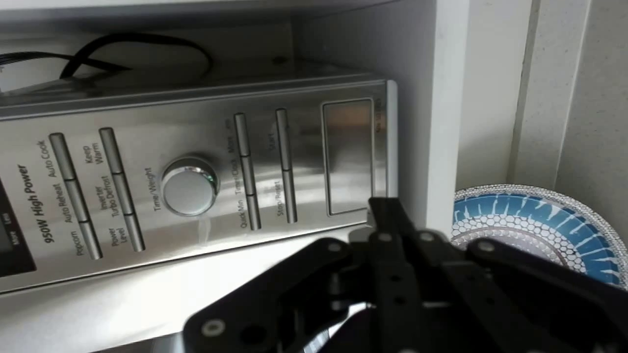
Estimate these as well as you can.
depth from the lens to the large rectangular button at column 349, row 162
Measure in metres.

about 0.207m

